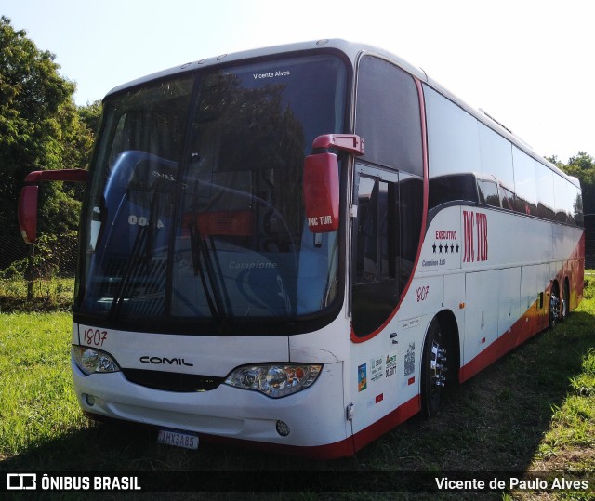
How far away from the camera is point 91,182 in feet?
16.4

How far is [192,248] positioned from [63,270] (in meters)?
13.4

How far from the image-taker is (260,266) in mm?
4027

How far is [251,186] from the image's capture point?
4215 millimetres

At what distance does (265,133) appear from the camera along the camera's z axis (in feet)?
14.0

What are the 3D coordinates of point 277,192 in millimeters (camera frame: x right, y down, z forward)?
(-144, -415, 4121)

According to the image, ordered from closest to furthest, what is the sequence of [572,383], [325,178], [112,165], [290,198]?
[325,178], [290,198], [112,165], [572,383]

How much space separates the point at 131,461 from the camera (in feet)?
15.2

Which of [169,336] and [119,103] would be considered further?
[119,103]

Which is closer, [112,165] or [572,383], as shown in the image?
[112,165]

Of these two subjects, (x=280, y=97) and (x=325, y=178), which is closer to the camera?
(x=325, y=178)

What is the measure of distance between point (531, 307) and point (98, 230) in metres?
7.51

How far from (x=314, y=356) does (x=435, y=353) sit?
7.80ft

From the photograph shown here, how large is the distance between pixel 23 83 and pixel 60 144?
3.06 m

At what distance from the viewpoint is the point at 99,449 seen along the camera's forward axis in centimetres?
488

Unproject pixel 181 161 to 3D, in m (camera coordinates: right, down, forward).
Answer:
(-0.90, -0.69, 4.44)

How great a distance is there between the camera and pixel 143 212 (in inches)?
179

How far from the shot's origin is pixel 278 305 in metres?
3.93

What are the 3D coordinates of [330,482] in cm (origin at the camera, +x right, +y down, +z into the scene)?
(25, 176, 434)

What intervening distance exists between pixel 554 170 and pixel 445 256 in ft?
25.8

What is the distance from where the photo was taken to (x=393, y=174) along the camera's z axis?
4863 millimetres

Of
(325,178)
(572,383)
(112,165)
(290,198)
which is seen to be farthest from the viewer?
(572,383)

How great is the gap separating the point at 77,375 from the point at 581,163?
8669 centimetres
